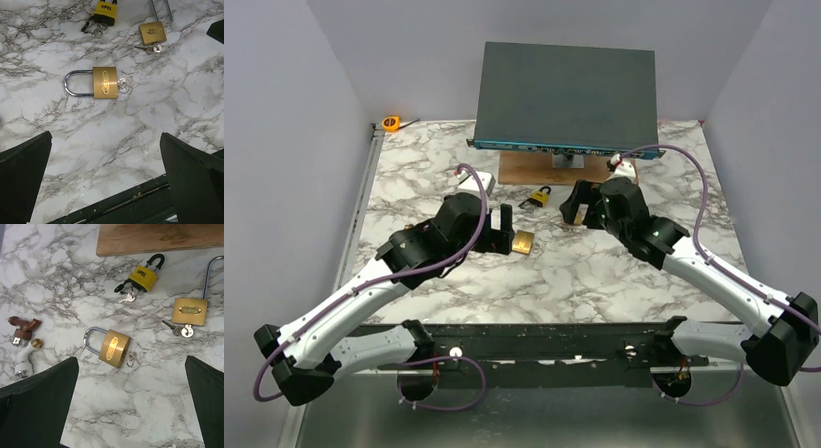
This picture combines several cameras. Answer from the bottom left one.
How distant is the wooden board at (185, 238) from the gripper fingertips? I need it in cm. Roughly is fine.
29 centimeters.
